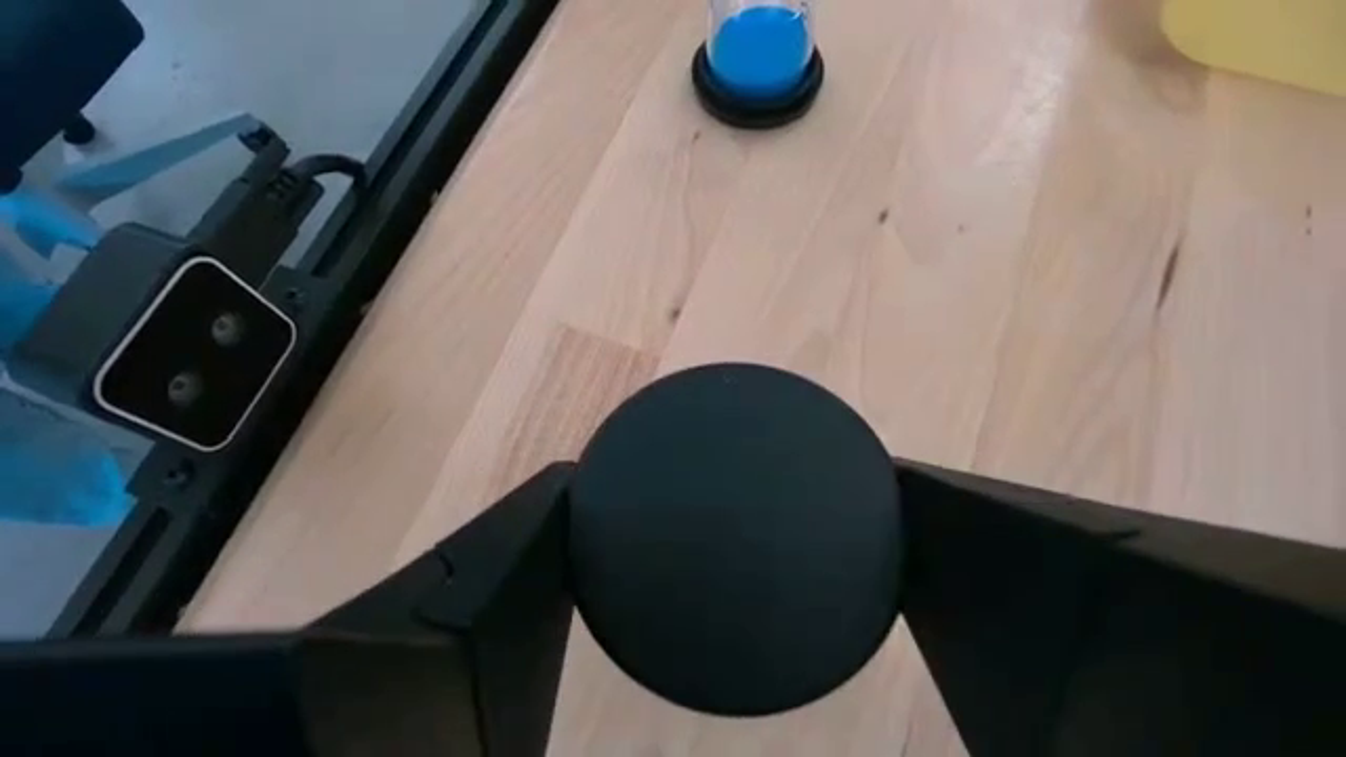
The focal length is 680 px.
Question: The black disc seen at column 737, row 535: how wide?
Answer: approx. 4.2 centimetres

